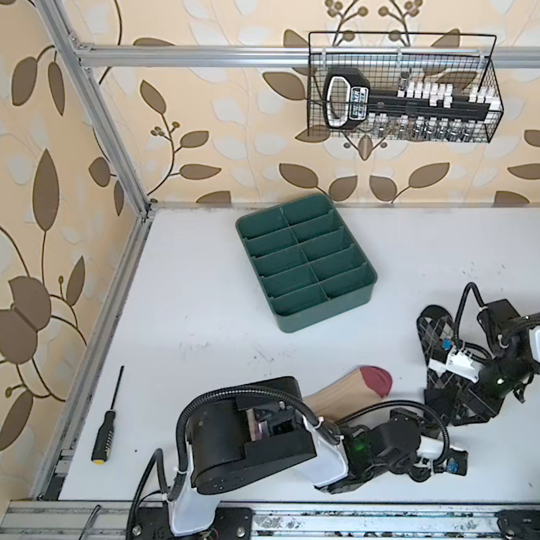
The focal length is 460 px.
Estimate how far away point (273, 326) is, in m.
0.982
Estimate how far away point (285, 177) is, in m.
1.204
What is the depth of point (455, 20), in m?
0.891
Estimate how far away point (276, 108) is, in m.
1.026
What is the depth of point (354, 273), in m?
1.019
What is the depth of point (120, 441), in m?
0.853
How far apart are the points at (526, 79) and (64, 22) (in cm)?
93.2
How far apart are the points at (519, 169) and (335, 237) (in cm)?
50.2
